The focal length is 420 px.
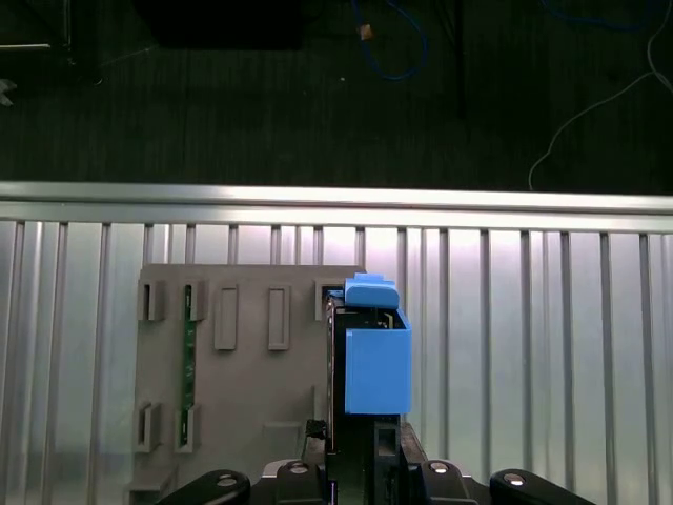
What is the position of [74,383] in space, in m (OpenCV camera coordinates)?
(-0.238, 0.114, 0.372)

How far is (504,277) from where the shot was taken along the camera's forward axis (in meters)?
0.395

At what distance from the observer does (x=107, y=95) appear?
119.7 cm

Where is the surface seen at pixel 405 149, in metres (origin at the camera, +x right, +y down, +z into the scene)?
(0.199, -0.315, 1.216)

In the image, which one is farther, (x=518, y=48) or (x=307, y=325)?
(x=518, y=48)

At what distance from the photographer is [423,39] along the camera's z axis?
1.241 m

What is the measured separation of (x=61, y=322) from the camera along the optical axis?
37.5cm

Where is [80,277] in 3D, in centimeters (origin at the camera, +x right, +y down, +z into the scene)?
(-23.6, 1.8, 37.8)

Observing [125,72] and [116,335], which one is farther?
[125,72]

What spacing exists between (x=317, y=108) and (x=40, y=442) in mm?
1058

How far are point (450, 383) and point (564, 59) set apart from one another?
1.279m

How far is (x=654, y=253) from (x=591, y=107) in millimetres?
1070

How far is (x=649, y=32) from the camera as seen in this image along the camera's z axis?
1.281 meters

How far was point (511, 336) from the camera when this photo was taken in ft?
1.286

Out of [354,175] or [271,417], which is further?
[354,175]

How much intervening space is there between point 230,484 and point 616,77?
5.205 feet

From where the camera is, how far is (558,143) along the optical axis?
1.240 metres

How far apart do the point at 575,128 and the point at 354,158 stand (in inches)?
26.72

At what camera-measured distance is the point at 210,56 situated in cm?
121.4

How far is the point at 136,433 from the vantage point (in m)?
0.343

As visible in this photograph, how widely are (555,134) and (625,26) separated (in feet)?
1.376
